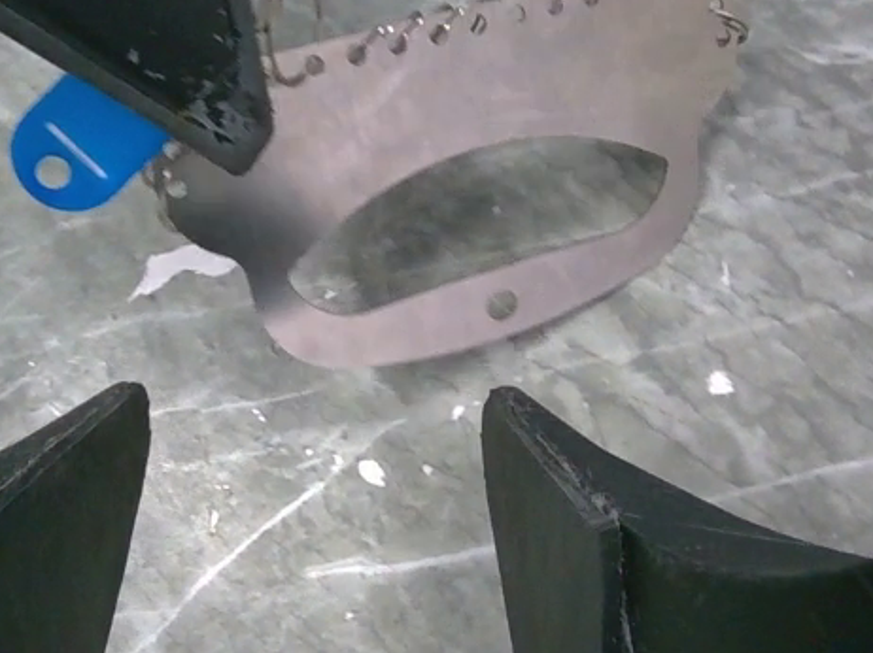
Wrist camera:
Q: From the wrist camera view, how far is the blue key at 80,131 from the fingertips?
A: 2.6 in
